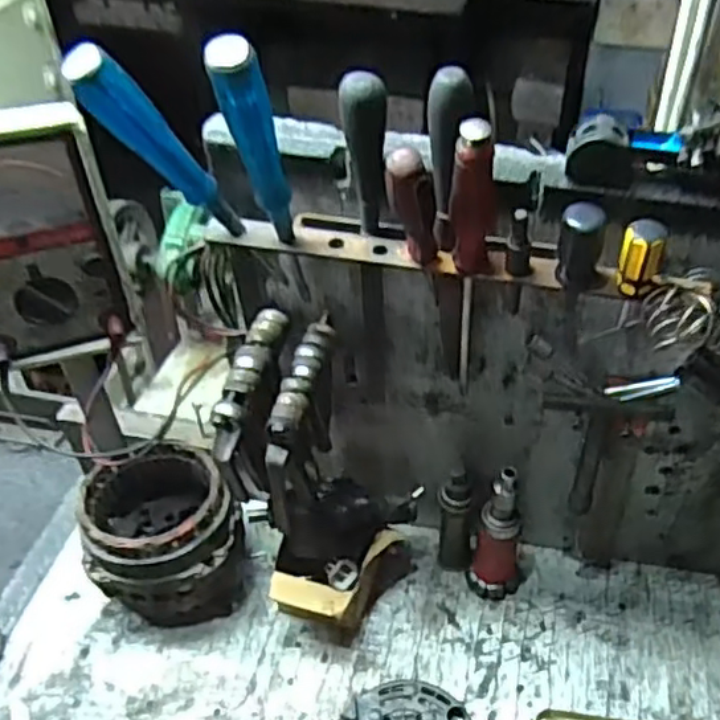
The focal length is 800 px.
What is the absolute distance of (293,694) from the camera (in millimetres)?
664

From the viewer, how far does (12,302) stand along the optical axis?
602 mm

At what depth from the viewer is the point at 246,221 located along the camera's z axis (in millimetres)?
552

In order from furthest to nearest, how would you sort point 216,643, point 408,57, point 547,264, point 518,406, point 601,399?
point 408,57, point 216,643, point 518,406, point 601,399, point 547,264

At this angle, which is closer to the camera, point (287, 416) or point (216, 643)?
point (287, 416)

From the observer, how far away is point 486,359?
60.6 cm

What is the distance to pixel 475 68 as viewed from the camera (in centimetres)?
266.3

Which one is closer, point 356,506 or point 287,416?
point 287,416

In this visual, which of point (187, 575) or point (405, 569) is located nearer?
point (187, 575)

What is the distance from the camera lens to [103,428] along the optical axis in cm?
73.4

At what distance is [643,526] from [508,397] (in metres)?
0.20

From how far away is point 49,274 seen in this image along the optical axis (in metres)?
0.60

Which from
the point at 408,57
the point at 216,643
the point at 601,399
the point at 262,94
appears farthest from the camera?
the point at 408,57

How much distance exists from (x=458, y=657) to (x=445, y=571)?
0.303 ft

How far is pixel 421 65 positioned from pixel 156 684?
7.677ft

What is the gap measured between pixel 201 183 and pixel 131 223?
1.856ft

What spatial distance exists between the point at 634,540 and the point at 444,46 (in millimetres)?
2152

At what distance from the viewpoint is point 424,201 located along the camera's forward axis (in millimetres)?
458

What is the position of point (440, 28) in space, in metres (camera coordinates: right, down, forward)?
(0.249, -0.985, 2.503)

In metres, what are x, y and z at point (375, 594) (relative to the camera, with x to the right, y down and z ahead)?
(0.014, 0.220, 0.730)

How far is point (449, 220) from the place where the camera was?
49.4cm

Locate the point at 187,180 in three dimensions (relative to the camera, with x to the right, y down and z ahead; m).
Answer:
(-0.101, -0.105, 0.504)

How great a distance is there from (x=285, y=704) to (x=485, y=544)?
219 millimetres
